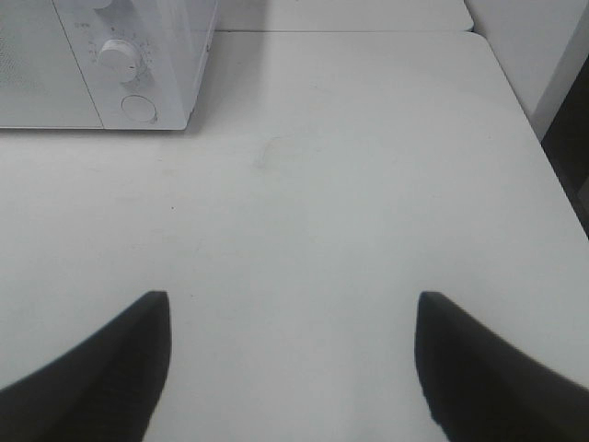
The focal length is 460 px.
Operator: Considering only straight-line distance, is the round white button at (120, 55) more than 0.3m from the gripper's fingertips? Return a boolean.
Robot: True
Operator: is the round flush button at (138, 108) on the right of the claw? Return a boolean.
Robot: False
Operator: In this photo, is the gripper on the right or the left side of the microwave at (86, 63)?
Robot: Right
Operator: Will the fingertips go beyond the microwave at (86, 63) if the gripper is pushed forward 0.6m? Return a boolean.
Robot: True
